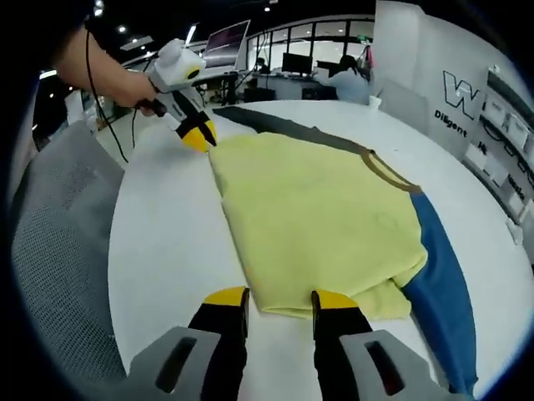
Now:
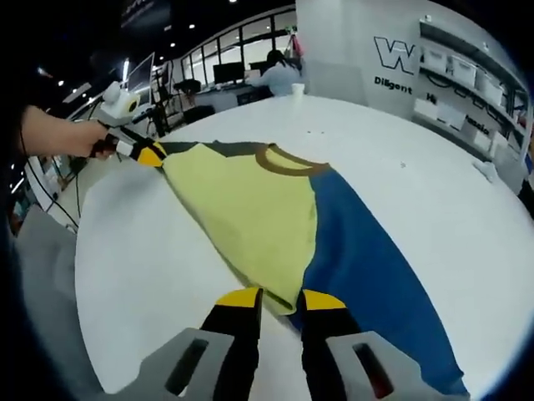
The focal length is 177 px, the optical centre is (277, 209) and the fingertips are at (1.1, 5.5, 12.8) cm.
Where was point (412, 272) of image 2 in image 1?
[467, 293]
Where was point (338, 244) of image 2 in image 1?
[433, 256]
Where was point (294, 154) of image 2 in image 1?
[391, 168]
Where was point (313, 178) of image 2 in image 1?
[412, 196]
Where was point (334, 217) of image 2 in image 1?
[430, 234]
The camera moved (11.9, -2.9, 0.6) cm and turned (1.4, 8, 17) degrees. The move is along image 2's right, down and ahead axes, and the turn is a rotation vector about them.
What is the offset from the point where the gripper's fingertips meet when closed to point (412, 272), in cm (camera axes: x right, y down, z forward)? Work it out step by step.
Same point in image 1: (467, 293)
Lens distortion: too large to triangulate
Estimated depth ≈ 13.3 cm
Right of the camera ≈ 13.8 cm
Down from the camera ≈ 6.5 cm
Offset = (right, down, depth) − fingertips = (13.8, 6.5, 13.3) − (1.1, 5.5, 12.8) = (12.7, 1.0, 0.5) cm
Between the fingers? no
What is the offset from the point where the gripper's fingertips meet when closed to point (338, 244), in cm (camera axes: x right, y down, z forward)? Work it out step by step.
Same point in image 1: (433, 256)
Lens distortion: too large to triangulate
Estimated depth ≈ 16.5 cm
Right of the camera ≈ 6.0 cm
Down from the camera ≈ 3.5 cm
Offset = (right, down, depth) − fingertips = (6.0, 3.5, 16.5) − (1.1, 5.5, 12.8) = (4.9, -2.0, 3.7) cm
Between the fingers? no
